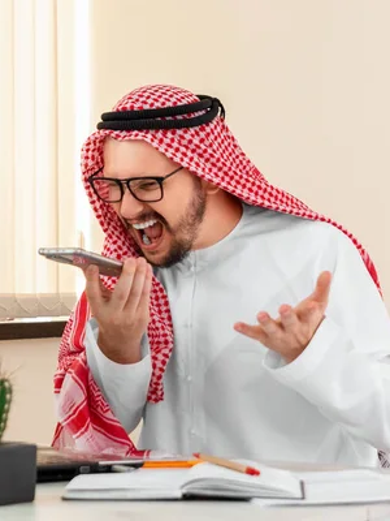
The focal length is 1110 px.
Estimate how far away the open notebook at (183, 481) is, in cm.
135.6
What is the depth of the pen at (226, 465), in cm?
145.8
